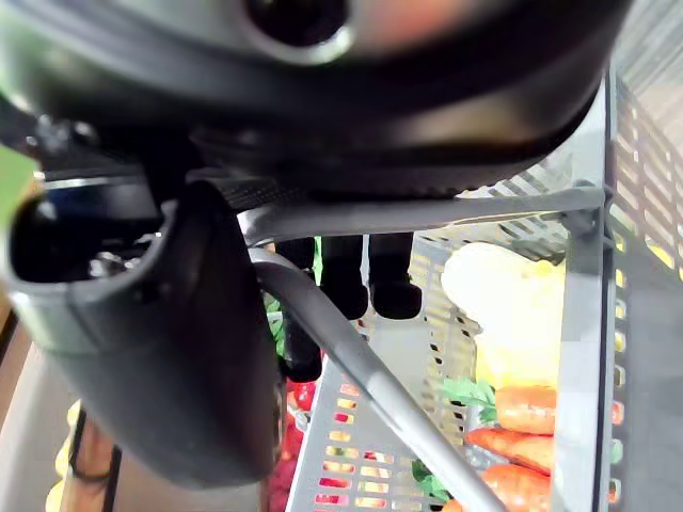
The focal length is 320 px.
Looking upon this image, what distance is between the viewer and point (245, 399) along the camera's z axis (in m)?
0.062

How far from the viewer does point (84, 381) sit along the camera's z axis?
1.76 inches

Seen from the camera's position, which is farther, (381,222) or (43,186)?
(381,222)

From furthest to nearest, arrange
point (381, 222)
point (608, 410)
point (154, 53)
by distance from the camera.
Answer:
point (608, 410), point (381, 222), point (154, 53)

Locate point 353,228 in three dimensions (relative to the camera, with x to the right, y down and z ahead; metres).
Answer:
(0.002, -0.008, 0.081)

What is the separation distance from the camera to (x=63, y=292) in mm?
37

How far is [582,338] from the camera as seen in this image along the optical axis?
0.136 m

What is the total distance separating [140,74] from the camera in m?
0.038

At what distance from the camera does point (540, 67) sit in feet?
0.149

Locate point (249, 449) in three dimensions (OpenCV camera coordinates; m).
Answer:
(-0.020, 0.038, 0.065)

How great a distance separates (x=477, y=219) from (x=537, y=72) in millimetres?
61

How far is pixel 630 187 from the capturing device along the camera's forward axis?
0.154 metres

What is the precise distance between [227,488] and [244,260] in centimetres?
5.0

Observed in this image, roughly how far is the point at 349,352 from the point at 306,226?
0.036m

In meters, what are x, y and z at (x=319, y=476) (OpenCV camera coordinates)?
(-0.022, 0.170, 0.253)

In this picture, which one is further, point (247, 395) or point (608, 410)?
point (608, 410)

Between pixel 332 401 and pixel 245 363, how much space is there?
0.229 metres

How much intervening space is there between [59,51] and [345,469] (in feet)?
0.984

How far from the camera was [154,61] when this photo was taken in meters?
0.037

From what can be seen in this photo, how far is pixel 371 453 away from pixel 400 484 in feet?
0.133

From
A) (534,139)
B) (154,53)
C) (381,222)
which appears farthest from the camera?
(381,222)

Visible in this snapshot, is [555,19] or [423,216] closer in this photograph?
[555,19]

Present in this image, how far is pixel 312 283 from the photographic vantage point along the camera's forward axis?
0.085m
